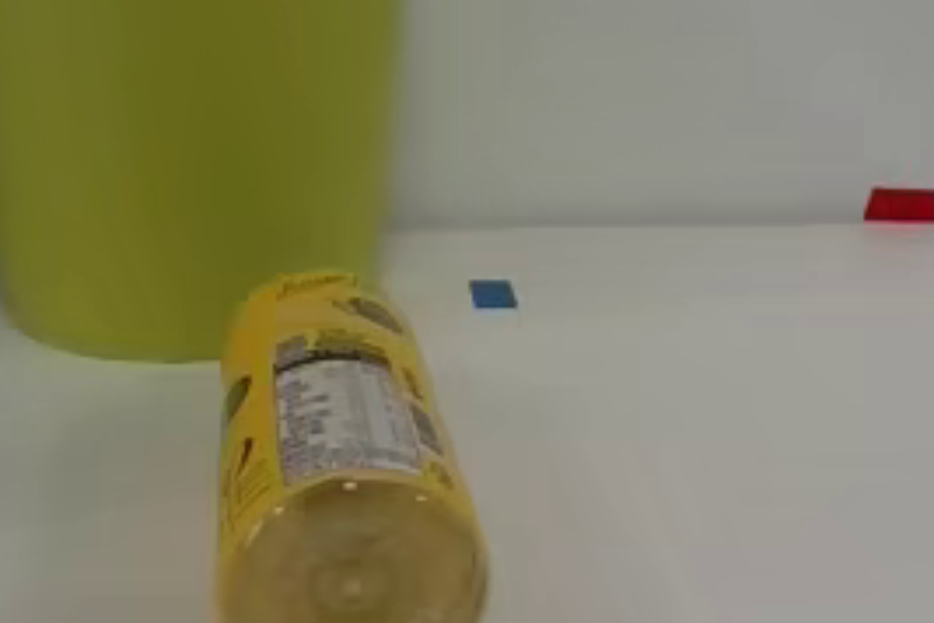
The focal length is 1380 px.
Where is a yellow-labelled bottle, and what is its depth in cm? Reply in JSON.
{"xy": [348, 523], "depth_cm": 30.7}
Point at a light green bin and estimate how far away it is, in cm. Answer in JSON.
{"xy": [173, 1], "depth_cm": 46.8}
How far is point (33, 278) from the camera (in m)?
0.532
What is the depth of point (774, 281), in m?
0.644
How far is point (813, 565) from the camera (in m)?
0.403
